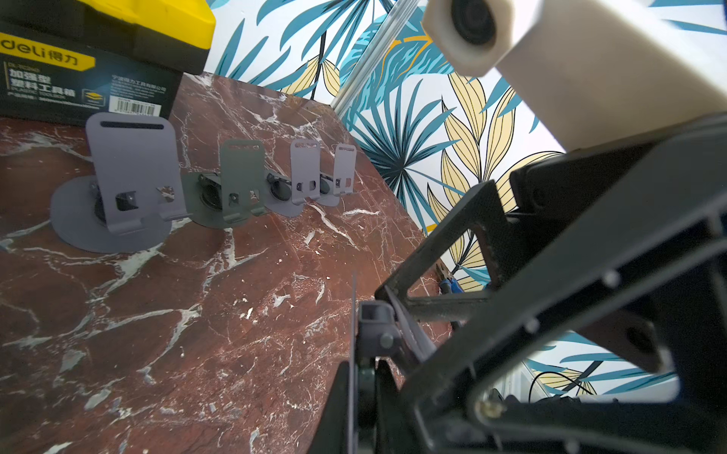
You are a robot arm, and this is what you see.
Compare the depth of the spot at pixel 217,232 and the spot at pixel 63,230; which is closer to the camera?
the spot at pixel 63,230
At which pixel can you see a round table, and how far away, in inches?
not in the image
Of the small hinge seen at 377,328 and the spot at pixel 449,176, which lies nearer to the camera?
the small hinge seen at 377,328
